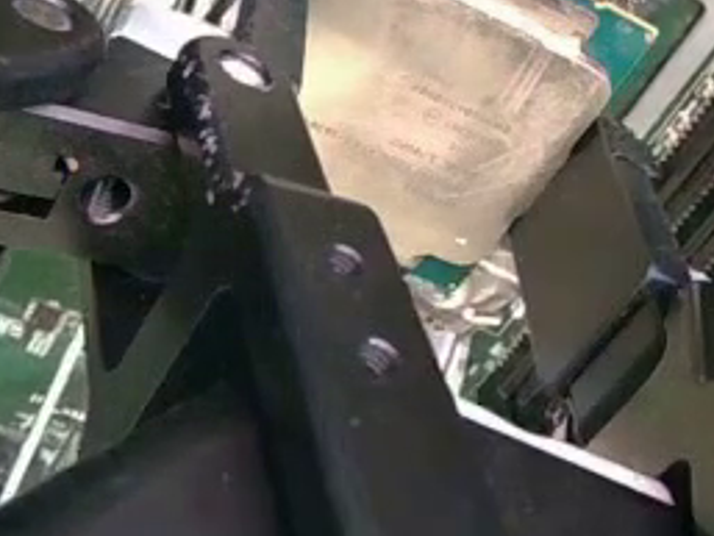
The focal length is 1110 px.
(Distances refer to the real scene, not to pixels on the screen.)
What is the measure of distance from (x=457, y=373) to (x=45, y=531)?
14.5cm

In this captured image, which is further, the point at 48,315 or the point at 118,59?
the point at 48,315

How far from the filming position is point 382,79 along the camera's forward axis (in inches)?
5.55

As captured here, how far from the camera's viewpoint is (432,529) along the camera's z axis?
68 millimetres

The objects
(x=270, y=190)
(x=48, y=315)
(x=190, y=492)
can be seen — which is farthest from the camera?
(x=48, y=315)

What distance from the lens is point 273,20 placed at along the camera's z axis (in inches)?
4.95

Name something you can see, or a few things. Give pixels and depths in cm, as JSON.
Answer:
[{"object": "cpu", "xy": [437, 65], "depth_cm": 14.0}]

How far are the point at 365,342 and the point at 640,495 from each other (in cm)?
2.9

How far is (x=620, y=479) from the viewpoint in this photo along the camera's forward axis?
93mm

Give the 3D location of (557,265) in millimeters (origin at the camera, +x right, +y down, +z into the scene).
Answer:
(26, -1, 144)

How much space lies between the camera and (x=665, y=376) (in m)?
0.113

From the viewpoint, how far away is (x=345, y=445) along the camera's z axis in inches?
2.76

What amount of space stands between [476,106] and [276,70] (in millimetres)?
38

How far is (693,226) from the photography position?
18.7 cm

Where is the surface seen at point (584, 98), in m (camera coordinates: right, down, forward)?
(0.030, -0.022, 0.144)

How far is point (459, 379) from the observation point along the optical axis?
205 millimetres

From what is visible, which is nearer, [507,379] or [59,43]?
[59,43]

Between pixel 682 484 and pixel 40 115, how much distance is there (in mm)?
65
